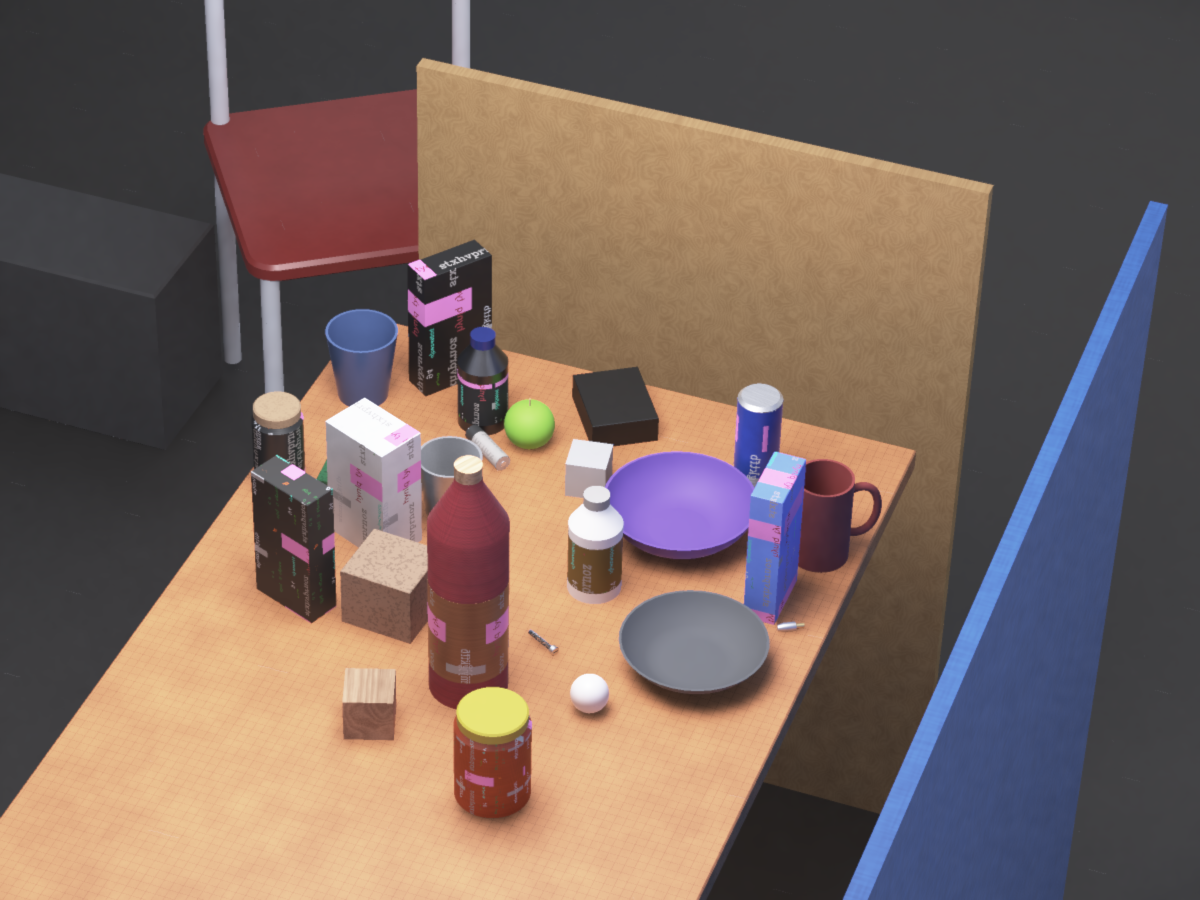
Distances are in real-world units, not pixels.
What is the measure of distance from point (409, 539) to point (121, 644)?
1.200m

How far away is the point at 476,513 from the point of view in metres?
3.685

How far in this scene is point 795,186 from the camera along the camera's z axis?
4.304 m

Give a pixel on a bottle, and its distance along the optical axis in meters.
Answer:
(595, 549), 3.928 meters

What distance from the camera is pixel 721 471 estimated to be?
4.114 metres

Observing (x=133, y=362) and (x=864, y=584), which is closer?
(x=864, y=584)

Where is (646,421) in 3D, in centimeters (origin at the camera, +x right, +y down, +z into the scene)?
(5.6, -3.4, 419.0)

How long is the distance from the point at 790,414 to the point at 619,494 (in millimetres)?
493

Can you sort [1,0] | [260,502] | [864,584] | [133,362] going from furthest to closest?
[1,0], [133,362], [864,584], [260,502]

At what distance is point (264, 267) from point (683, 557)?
129.0cm

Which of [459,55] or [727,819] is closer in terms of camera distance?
[727,819]

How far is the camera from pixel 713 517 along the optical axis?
409.6 cm

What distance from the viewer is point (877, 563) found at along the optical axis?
4.617 m

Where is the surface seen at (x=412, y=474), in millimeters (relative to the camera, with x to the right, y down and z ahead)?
(-213, 28, 3984)

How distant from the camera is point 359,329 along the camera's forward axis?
4.256 metres

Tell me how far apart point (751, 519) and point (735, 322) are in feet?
2.078

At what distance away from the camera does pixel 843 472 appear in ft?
13.156

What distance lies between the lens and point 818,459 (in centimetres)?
401.3
